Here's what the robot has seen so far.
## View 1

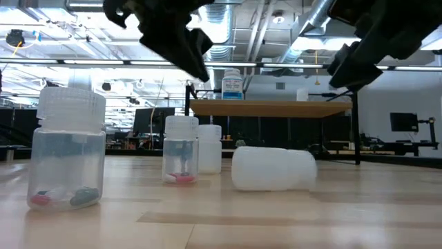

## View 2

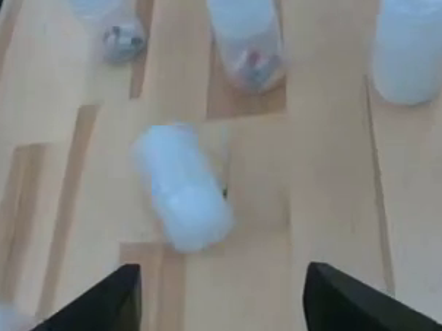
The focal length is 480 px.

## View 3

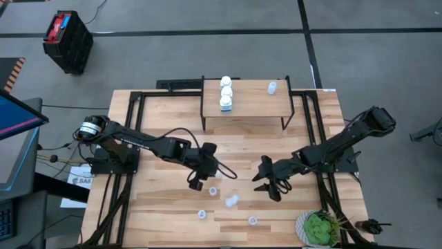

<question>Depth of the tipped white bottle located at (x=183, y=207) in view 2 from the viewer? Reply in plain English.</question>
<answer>I'd say 22.2 centimetres.</answer>
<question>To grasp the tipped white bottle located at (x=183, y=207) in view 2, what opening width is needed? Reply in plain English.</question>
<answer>About 3.3 centimetres, judging by the image.</answer>
